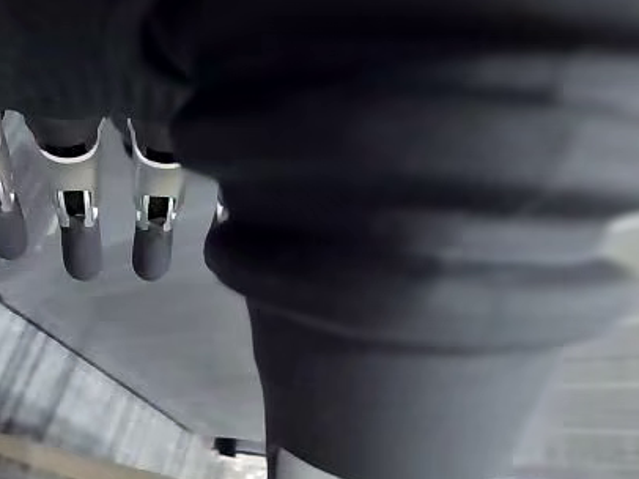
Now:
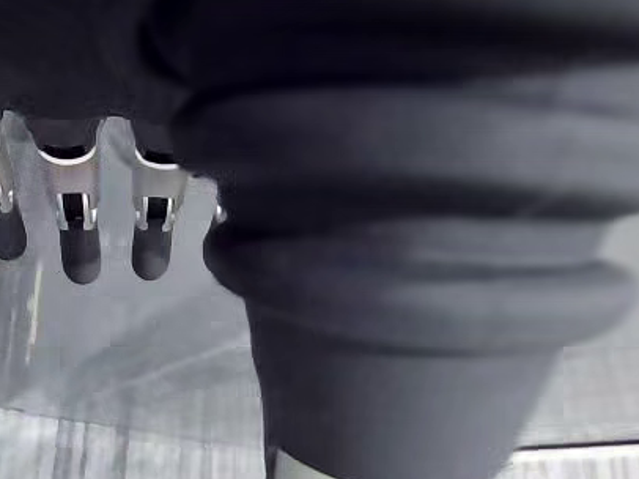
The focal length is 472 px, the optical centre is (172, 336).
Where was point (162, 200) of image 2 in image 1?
on the gripper
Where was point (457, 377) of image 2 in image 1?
on the gripper
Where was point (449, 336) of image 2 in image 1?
on the gripper
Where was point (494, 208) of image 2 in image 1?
on the gripper
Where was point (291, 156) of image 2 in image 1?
on the gripper
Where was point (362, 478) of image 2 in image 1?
on the gripper
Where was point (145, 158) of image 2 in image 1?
on the gripper
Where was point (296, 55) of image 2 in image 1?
on the gripper
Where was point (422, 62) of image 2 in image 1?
on the gripper
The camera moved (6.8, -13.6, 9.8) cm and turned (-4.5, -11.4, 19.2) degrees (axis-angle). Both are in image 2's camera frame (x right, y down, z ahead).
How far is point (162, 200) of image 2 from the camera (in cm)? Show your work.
Match in image 1: it moves with the camera, so can't triangulate
Depth ≈ 16.6 cm
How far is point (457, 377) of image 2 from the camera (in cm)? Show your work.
Match in image 1: it moves with the camera, so can't triangulate
Depth ≈ 5.8 cm
